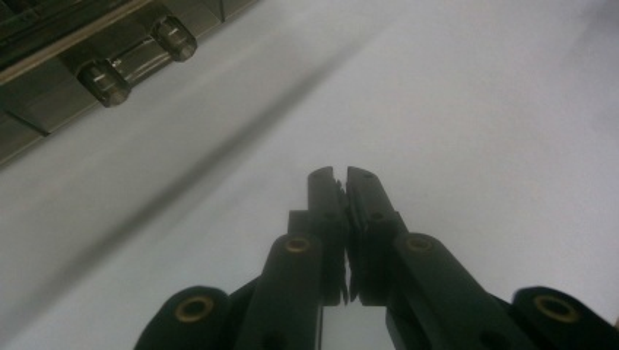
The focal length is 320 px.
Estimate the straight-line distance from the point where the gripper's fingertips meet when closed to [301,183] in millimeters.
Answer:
68

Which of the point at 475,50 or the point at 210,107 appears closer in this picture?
the point at 210,107

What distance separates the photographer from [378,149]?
193mm

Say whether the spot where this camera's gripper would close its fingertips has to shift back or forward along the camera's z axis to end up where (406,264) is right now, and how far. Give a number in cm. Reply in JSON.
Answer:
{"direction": "back", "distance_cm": 5.1}

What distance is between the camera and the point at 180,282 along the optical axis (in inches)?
6.15

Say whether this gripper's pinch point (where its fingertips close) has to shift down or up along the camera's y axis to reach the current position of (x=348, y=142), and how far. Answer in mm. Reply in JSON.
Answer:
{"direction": "up", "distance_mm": 27}

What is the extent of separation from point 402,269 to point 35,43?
186 mm

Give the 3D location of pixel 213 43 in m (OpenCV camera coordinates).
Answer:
(-0.060, -0.082, 0.196)

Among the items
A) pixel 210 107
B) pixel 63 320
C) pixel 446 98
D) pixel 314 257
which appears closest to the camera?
pixel 314 257

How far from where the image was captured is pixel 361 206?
0.273ft

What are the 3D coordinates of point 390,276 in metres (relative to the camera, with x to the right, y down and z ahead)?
(0.019, 0.024, 0.075)

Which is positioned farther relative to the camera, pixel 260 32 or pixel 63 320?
pixel 260 32

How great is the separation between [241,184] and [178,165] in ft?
0.12

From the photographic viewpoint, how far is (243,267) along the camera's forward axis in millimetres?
163

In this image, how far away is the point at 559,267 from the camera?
0.627 ft

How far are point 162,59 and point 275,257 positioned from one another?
0.07 m

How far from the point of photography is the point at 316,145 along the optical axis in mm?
188

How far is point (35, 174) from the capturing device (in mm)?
159

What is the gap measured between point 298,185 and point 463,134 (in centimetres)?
11.4

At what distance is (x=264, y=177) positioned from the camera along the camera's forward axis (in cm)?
17.8

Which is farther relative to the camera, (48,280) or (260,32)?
(260,32)

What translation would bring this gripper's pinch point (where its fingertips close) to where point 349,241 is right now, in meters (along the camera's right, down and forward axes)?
(0.001, 0.010, -0.029)

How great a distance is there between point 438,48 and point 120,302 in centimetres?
24.6

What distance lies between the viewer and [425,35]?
0.22 meters

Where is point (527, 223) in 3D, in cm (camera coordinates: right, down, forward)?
(13.5, 3.0, 19.5)

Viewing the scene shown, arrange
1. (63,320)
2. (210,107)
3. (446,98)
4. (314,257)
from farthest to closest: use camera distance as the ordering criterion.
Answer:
(446,98), (210,107), (63,320), (314,257)

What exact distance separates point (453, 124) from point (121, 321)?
21.7 centimetres
